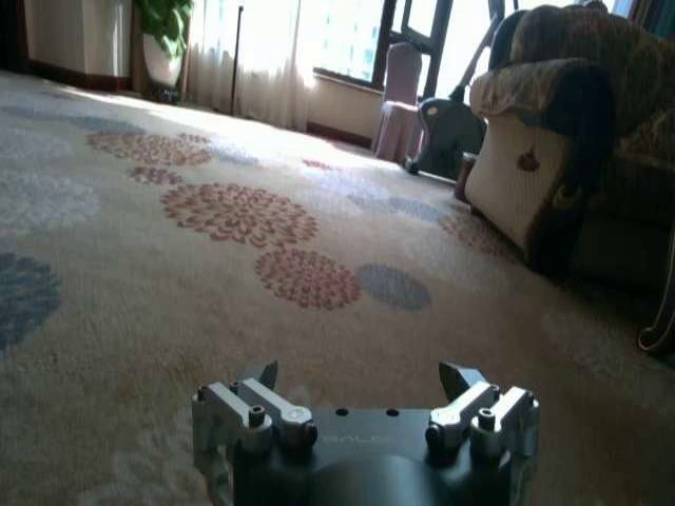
Of the surface at (4, 331) and the surface at (618, 37), which is a longer way from the camera?
the surface at (618, 37)
How much farther away does the surface at (420, 21) sit than the surface at (80, 162)?
2.39 m
From the camera's point of view, which is nearer: the surface at (620, 355) or the surface at (589, 205)?
the surface at (620, 355)
Tell me the distance between the camera and the surface at (593, 386).
0.84 m
how far away is the surface at (618, 37) from the surface at (593, 386)
1.72 m
